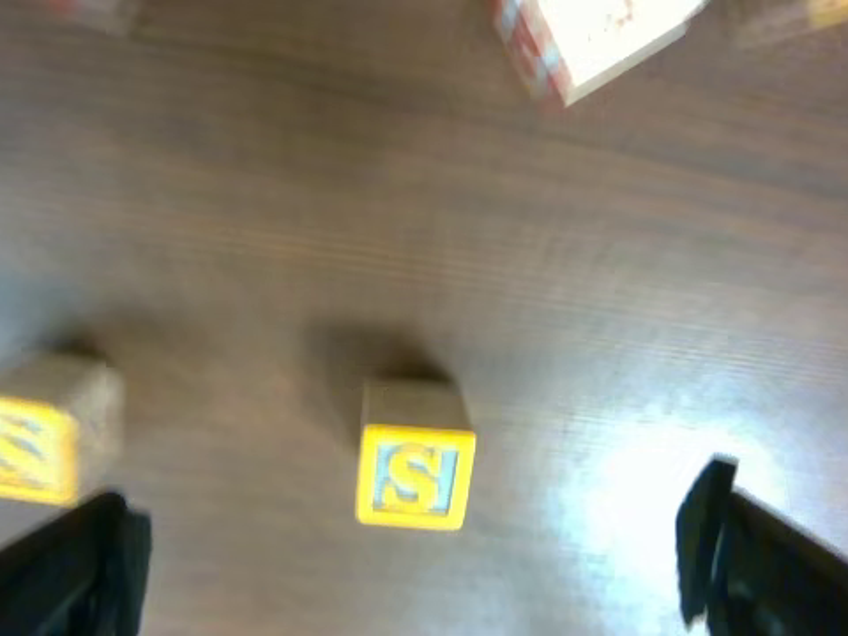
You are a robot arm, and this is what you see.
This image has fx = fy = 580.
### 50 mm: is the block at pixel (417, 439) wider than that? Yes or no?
no

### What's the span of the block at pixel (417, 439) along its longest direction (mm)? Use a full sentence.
Physically, the block at pixel (417, 439) is about 42 mm in length.

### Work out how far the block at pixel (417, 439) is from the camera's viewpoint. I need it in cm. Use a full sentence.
Looking through the camera, the block at pixel (417, 439) is about 14.8 cm away.

